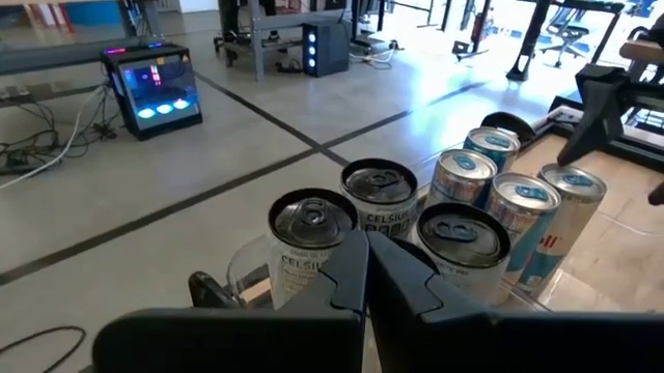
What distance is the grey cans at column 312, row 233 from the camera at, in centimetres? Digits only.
19.6
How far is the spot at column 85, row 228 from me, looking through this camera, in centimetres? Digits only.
156.1
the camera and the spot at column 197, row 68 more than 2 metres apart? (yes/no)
yes
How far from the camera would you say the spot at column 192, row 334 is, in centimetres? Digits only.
3.5
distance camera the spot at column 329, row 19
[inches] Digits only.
124.8
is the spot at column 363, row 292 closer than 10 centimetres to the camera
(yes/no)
yes
